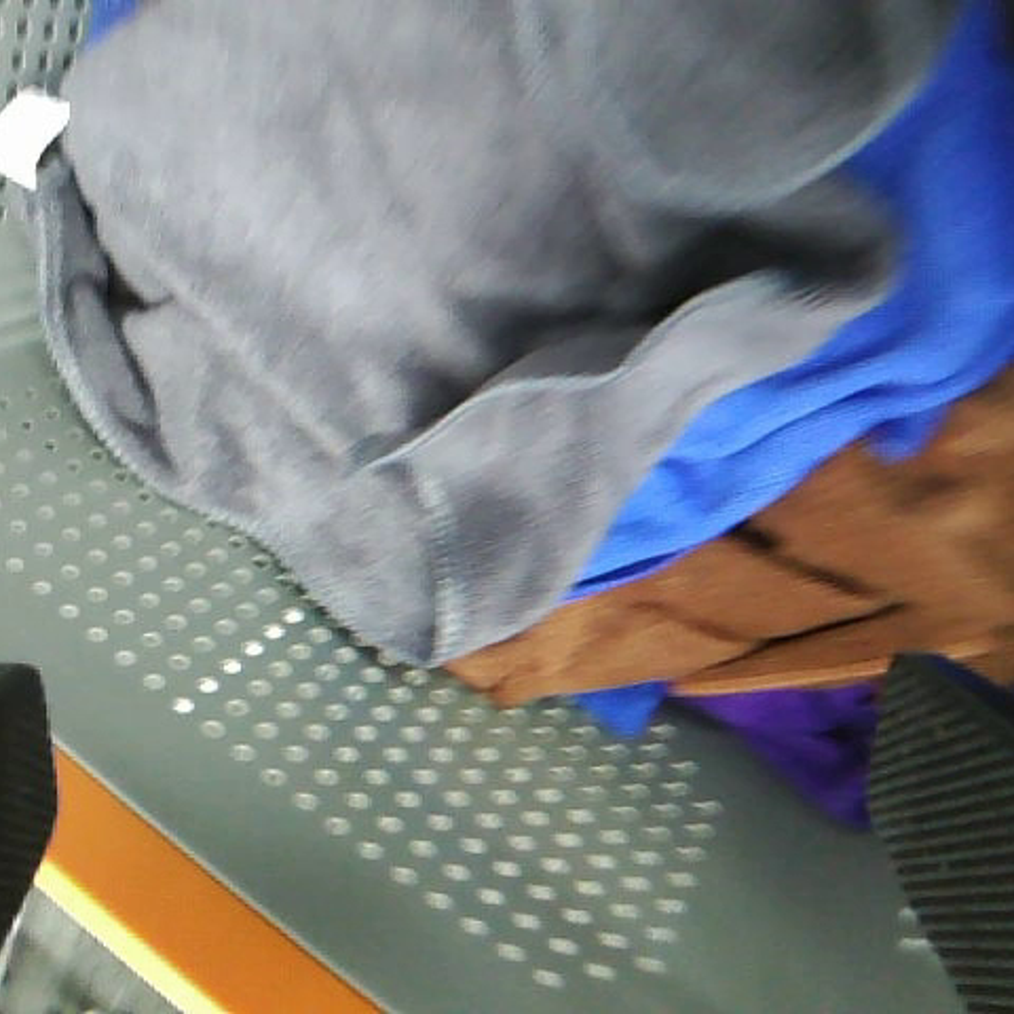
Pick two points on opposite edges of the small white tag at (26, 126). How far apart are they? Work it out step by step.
Physical size ~ 2.8 cm
Edges: (2, 175), (45, 90)
Size in the image = sqrt((45 - 2)**2 + (175 - 90)**2) = 95 px
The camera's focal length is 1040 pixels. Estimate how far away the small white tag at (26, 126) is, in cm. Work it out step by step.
Depth = focal length * physical size / size in the image = 1040 * 2.8 / 95 = 30.7 cm
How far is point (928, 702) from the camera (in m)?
0.109
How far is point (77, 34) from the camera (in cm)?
31.0
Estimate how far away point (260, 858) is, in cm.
24.4
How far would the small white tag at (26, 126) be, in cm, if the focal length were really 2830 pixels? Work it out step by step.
Depth = focal length * physical size / size in the image = 2830 * 2.8 / 95 = 83.4 cm
